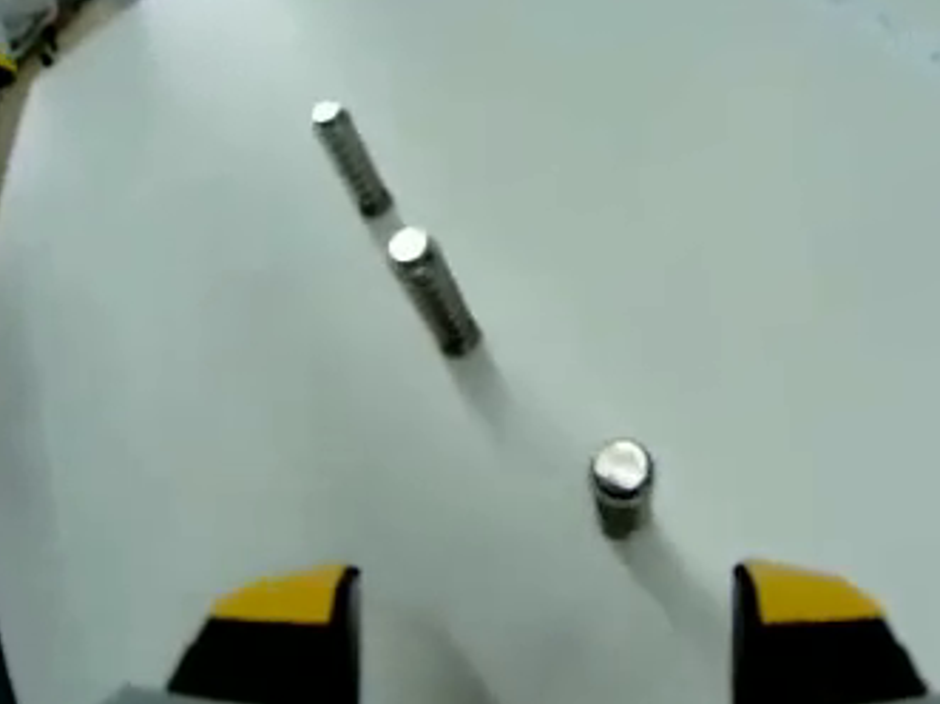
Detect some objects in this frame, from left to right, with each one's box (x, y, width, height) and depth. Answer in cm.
- silver metal cylinder: [312, 99, 80, 120]; 21.1 cm
- silver metal cylinder: [386, 227, 97, 131]; 16.6 cm
- silver metal cylinder: [591, 440, 65, 99]; 12.5 cm

